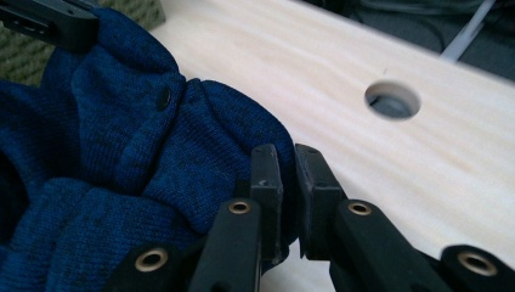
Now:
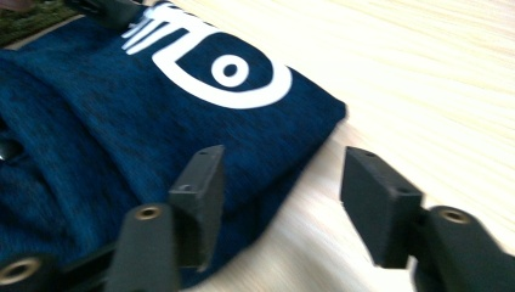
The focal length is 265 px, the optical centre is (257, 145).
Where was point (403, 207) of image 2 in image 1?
on the gripper
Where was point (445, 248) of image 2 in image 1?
on the gripper
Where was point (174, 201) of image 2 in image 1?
on the gripper
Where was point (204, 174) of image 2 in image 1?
on the gripper
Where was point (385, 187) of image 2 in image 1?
on the gripper
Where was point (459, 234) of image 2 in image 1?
on the gripper
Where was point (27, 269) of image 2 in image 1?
on the gripper
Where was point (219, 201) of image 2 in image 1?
on the gripper
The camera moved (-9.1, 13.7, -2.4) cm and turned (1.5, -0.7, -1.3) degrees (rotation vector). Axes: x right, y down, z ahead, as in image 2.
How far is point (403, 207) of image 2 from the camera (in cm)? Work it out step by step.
In image 1: it moves with the camera, so can't triangulate
Depth: about 6.8 cm
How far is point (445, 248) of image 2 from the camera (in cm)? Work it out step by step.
In image 1: it moves with the camera, so can't triangulate
Depth: about 5.5 cm
